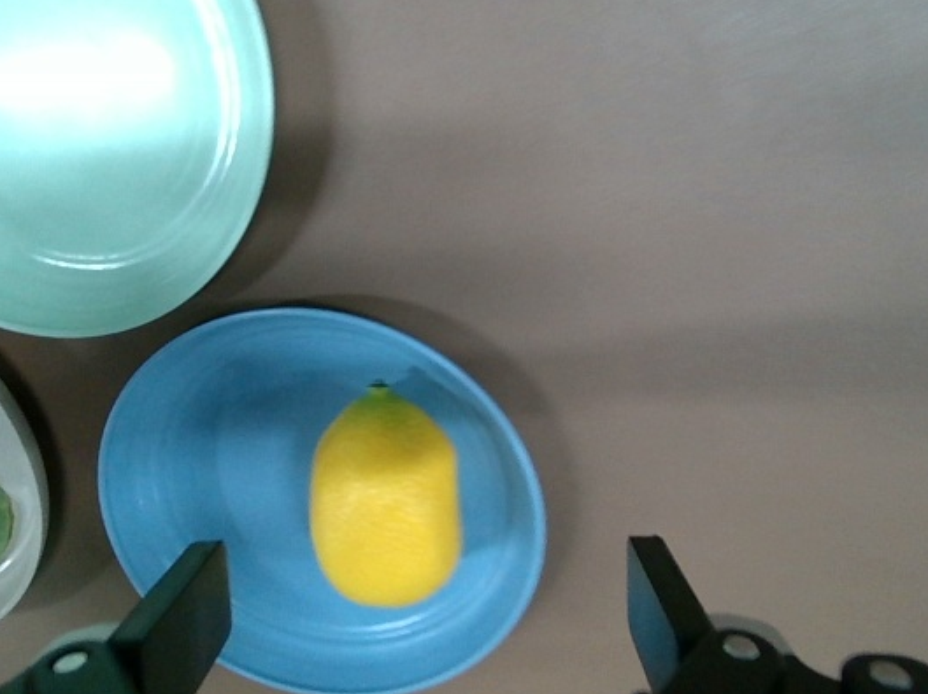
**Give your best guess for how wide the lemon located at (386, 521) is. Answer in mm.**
56 millimeters.

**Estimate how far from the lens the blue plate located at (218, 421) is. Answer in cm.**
30.4 centimeters.

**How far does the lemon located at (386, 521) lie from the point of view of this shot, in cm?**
25.2 centimeters.

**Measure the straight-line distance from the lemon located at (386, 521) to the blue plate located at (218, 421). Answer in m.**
0.101 meters.

